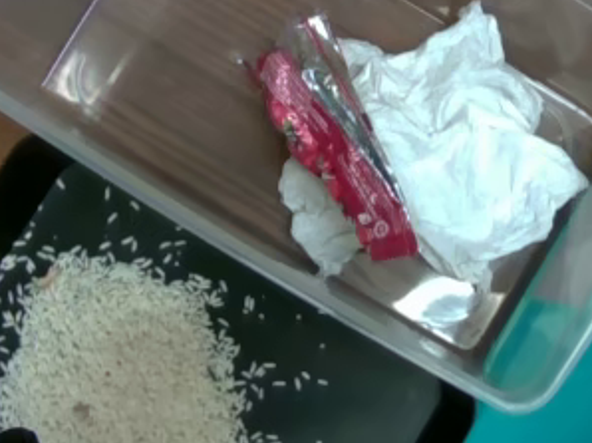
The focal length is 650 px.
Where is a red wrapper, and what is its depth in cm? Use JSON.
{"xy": [318, 116], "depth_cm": 32.4}
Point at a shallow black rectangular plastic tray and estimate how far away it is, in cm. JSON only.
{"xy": [388, 418], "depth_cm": 36.2}
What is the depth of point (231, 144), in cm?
36.9
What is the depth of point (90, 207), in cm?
35.8
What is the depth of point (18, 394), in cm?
34.9
